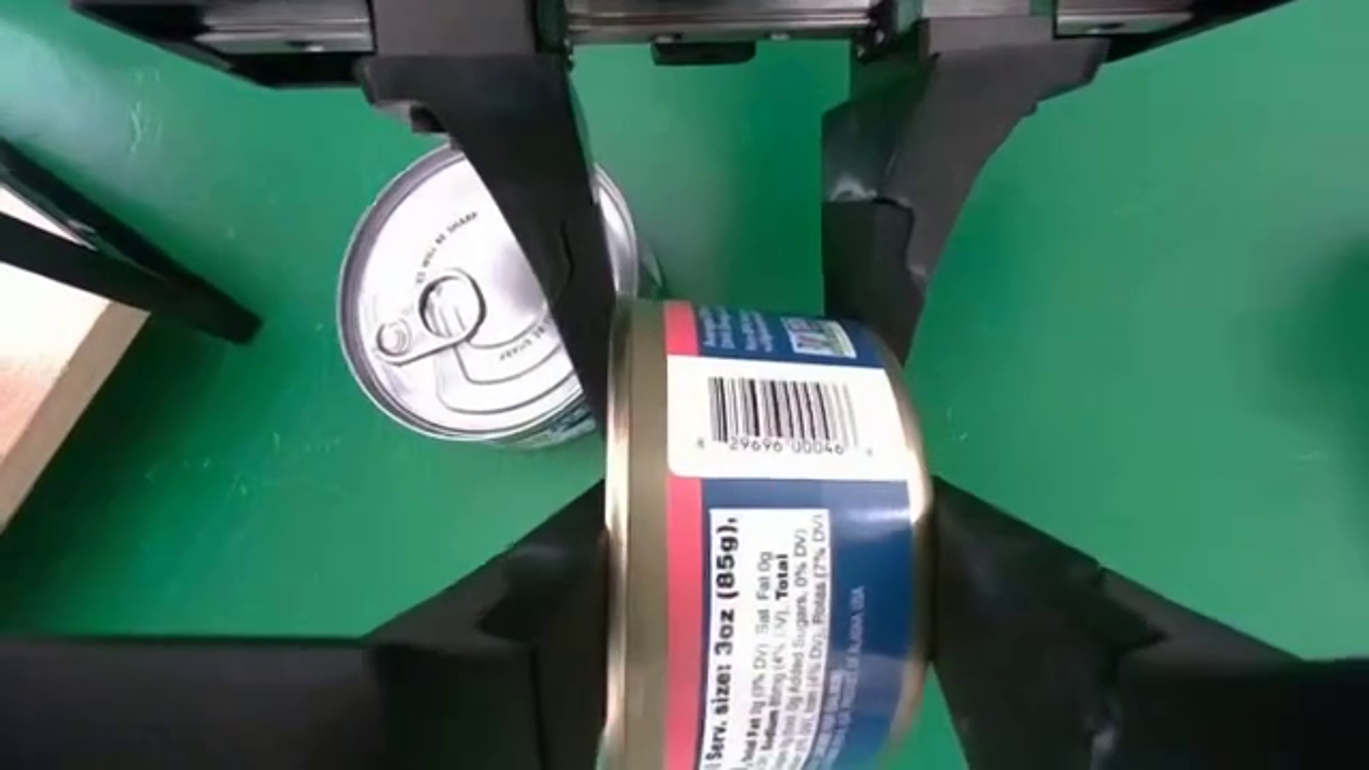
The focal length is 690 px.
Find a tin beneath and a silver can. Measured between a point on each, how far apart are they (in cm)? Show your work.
Tin beneath: at (766, 490), depth ≈ 9.0 cm
Silver can: at (458, 362), depth ≈ 18.0 cm
Gap across the image ≈ 7.3 cm
Depth gap = 18.0 − 9.0 = 9.0 cm
Distance = √(gap across the image² + depth gap²) = √(7.3² + 9.0²) = 11.6 cm
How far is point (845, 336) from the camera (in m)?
0.11
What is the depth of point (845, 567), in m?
0.09
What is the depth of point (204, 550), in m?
0.22
